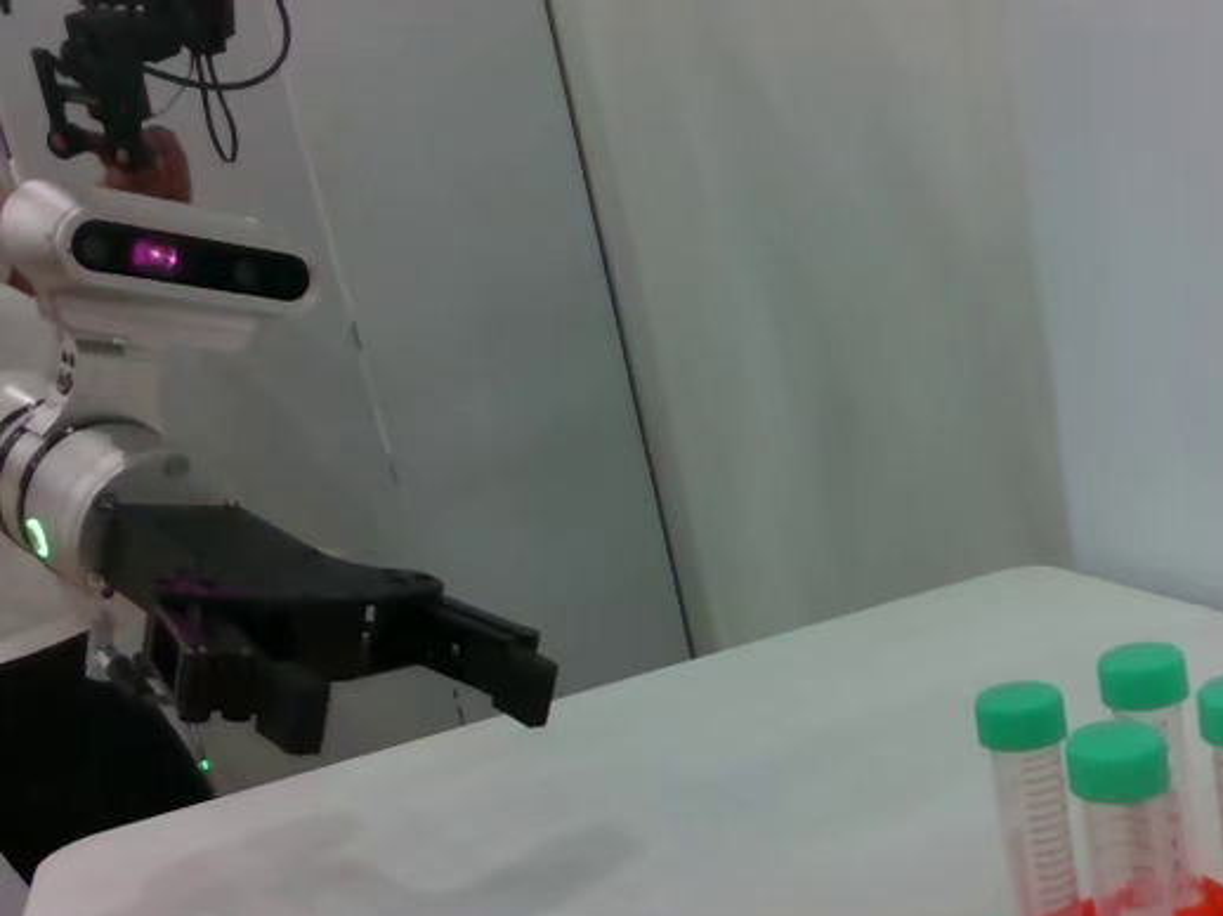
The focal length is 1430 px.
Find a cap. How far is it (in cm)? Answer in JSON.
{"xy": [1120, 756], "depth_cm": 31.1}
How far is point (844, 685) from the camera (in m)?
0.782
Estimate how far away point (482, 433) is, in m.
1.876
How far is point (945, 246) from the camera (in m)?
1.143
